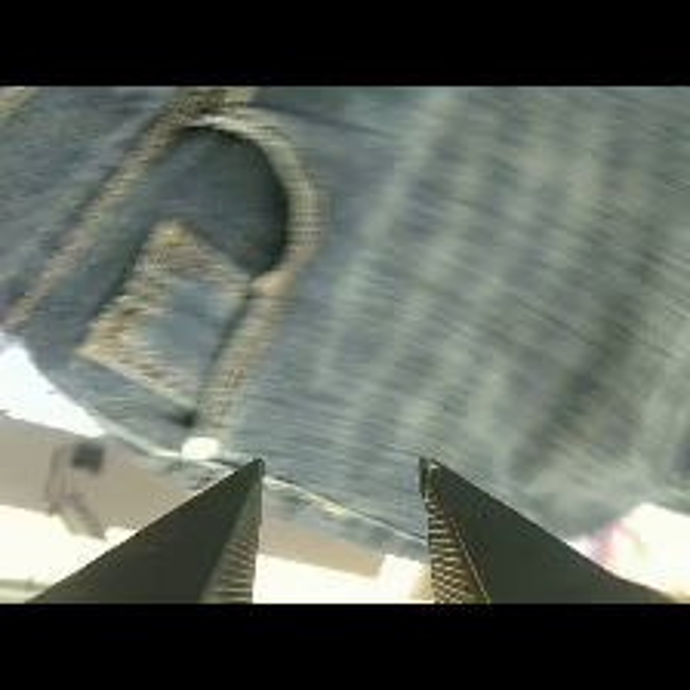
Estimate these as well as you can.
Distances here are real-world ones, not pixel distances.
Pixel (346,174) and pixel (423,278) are 48 mm apart.
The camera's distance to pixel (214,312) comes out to 246 mm.
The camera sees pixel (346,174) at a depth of 265 mm.
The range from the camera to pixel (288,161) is 254 mm.
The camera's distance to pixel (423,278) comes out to 276 mm.
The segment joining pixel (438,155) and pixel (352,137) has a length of 38 mm.
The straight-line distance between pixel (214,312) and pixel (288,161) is 58 mm.
